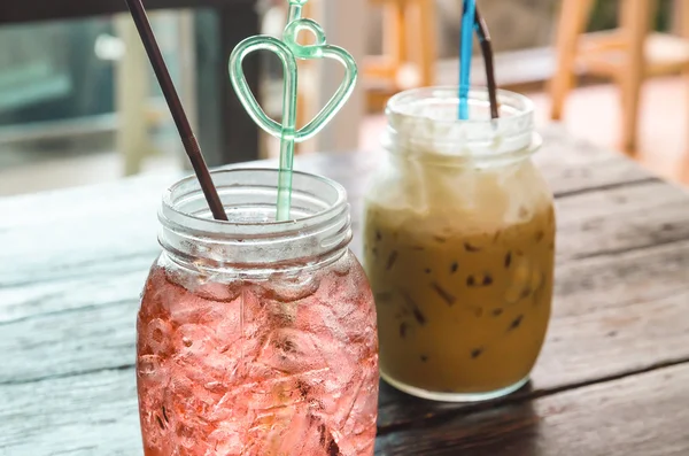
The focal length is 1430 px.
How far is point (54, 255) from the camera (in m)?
0.773
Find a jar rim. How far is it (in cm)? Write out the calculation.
Location: (255, 221)
Edges: (161, 223), (349, 218)
Size in pixels = sqrt((349 - 161)^2 + (223 - 218)^2) = 188 px
Real size ≈ 6.8 cm
Distance from the camera = focal length * real size / size in pixels = 1430 * 6.8 / 188 = 51.7 cm
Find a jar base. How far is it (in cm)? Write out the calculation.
Location: (453, 395)
Edges: (380, 376), (525, 384)
Size in pixels = sqrt((525 - 380)^2 + (384 - 376)^2) = 145 px
Real size ≈ 6.5 cm
Distance from the camera = focal length * real size / size in pixels = 1430 * 6.5 / 145 = 64.1 cm
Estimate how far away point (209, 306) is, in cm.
51.4
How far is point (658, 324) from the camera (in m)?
0.701
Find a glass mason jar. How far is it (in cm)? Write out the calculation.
Location: (458, 246)
Edges: (454, 87), (461, 400)
Size in pixels = sqrt((461 - 454)^2 + (400 - 87)^2) = 313 px
Real size ≈ 13.4 cm
Distance from the camera = focal length * real size / size in pixels = 1430 * 13.4 / 313 = 61.2 cm
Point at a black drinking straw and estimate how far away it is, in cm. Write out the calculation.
Location: (487, 61)
Edges: (477, 6), (496, 117)
Size in pixels = sqrt((496 - 477)^2 + (117 - 6)^2) = 113 px
Real size ≈ 4.8 cm
Distance from the camera = focal length * real size / size in pixels = 1430 * 4.8 / 113 = 60.7 cm
